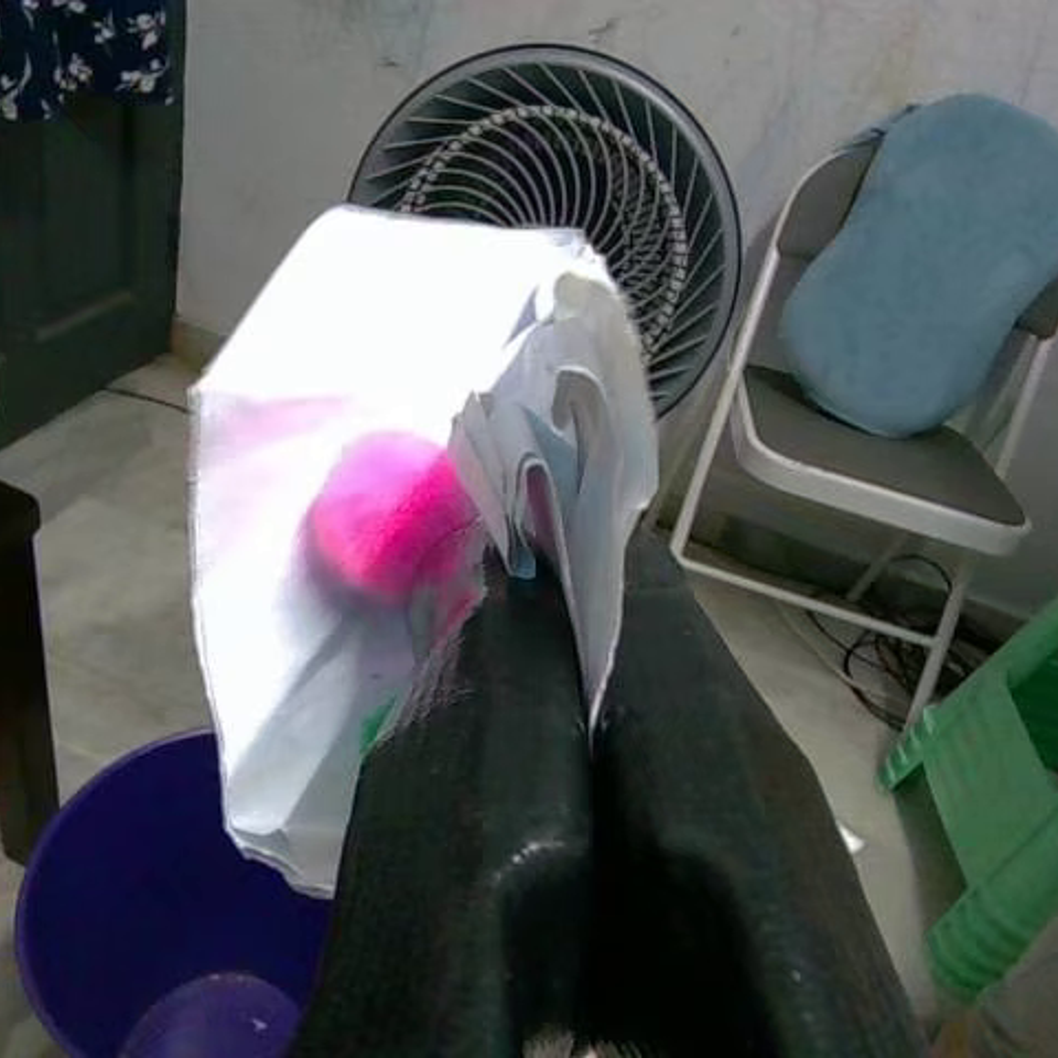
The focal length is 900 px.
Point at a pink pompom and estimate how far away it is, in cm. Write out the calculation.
Pixel: (391, 512)
Opposite edges: (357, 589), (430, 443)
Size in the image = sqrt((430 - 357)**2 + (589 - 443)**2) = 163 px
Physical size ~ 2.1 cm
Distance = focal length * physical size / size in the image = 900 * 2.1 / 163 = 11.6 cm
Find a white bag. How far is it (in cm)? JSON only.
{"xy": [474, 340], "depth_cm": 12.6}
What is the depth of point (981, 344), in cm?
117.3
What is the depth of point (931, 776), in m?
1.092
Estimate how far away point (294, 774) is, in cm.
10.8
